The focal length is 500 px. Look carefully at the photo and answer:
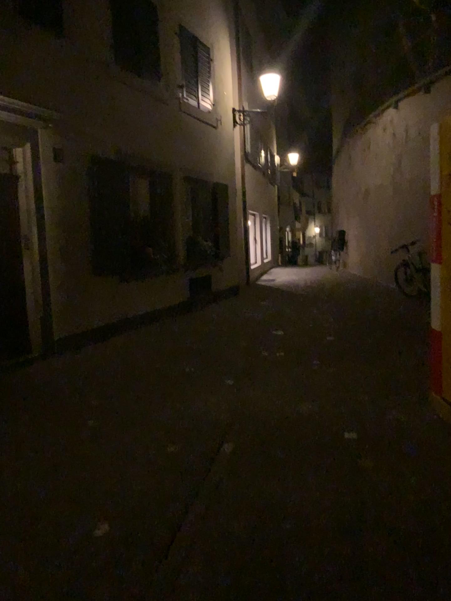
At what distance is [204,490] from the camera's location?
2945 millimetres

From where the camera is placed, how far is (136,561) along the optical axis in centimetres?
232

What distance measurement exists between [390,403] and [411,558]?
199cm

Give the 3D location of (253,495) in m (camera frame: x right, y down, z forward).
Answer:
(0.17, 1.16, 2.87)

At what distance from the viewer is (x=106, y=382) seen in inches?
193

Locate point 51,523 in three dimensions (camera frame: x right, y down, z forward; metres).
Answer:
(-0.90, 1.20, 2.60)

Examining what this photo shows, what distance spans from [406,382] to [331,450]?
1.45 meters

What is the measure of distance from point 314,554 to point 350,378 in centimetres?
262

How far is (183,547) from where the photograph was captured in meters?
2.42

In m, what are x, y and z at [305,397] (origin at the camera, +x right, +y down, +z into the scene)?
(0.72, 0.91, 4.43)

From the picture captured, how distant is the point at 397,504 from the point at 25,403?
10.4 ft

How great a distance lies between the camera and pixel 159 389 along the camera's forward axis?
4.73 metres

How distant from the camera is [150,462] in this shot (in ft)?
10.8

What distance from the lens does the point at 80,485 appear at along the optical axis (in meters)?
2.97

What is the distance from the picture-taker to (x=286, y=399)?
4426mm

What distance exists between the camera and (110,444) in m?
3.56
